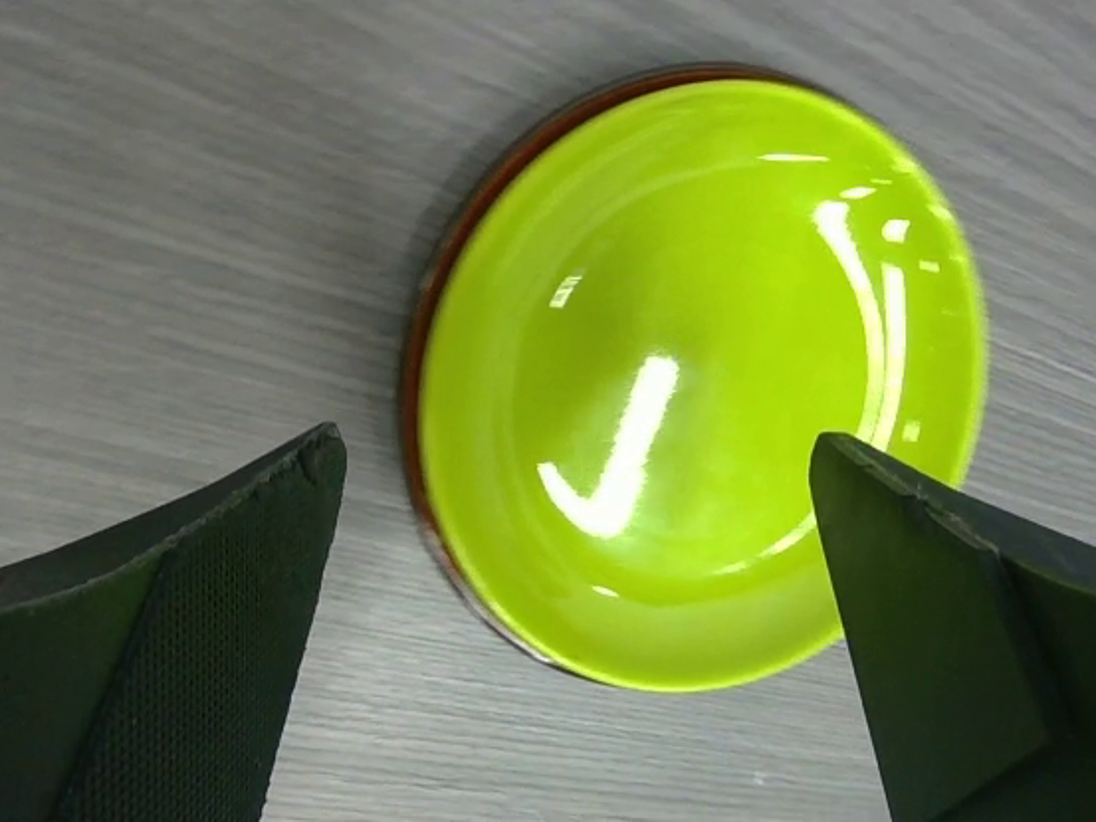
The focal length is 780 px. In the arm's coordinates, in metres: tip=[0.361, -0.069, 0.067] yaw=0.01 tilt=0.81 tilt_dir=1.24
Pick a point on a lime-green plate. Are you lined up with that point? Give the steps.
Lime-green plate: at (708, 272)
Spot straight below the gripper: (532, 409)
Offset right in the image ≈ 0.046 m
Offset up in the image ≈ 0.033 m
Image right, in the arm's axes = (cos(yaw), sin(yaw)) = (cos(0.01), sin(0.01)) = (1.000, 0.010)
Image up, in the arm's axes = (-sin(yaw), cos(yaw)) = (-0.010, 1.000)
Move = offset right × image right + offset up × image up = 0.046 × (1.000, 0.010) + 0.033 × (-0.010, 1.000) = (0.046, 0.033) m
Goal = tip + move = (0.361, -0.069) + (0.046, 0.033) = (0.407, -0.036) m
Distance to move = √(0.046² + 0.033²) = 0.057 m
Lined up (within 0.02 m)? 0.057 ≥ 0.02, so no
